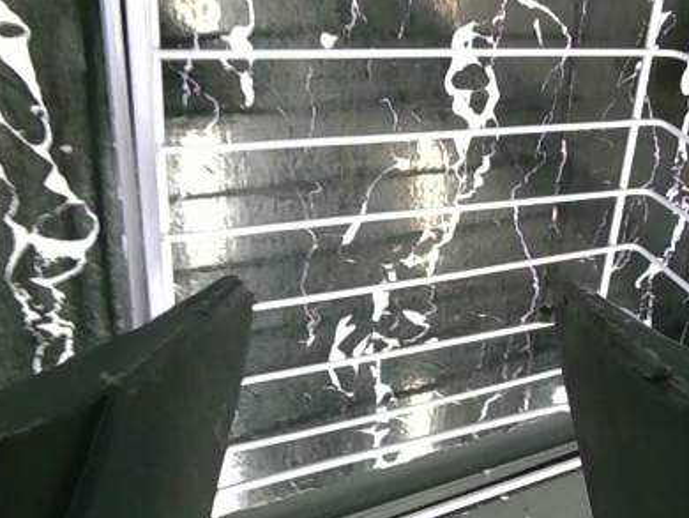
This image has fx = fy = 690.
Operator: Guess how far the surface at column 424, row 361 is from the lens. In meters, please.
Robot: 0.314 m
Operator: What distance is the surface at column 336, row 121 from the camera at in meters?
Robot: 0.250 m
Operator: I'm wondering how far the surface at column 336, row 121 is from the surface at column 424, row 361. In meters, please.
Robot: 0.122 m
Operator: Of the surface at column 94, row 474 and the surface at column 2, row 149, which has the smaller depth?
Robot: the surface at column 94, row 474
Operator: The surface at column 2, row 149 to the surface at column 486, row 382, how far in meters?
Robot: 0.229 m
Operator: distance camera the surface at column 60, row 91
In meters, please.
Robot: 0.213 m
